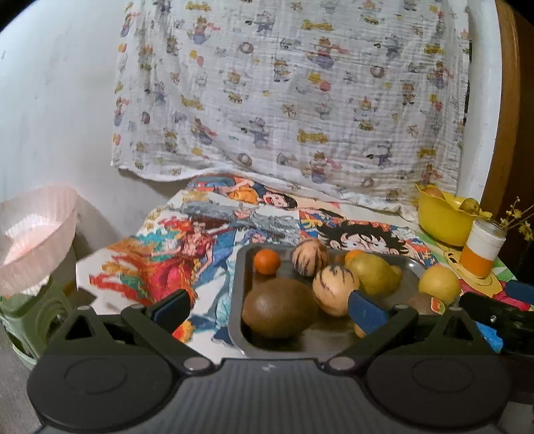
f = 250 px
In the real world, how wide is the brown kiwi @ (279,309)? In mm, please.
Looks like 68 millimeters.
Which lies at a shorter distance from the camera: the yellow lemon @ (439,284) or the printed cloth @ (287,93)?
I'd say the yellow lemon.
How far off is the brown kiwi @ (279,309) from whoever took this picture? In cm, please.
19.7 centimeters, roughly.
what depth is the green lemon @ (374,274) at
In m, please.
Close to 0.264 meters.
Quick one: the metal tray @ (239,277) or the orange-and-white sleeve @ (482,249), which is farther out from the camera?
It's the orange-and-white sleeve.
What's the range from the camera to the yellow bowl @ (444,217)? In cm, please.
I'd estimate 43.7 centimeters.
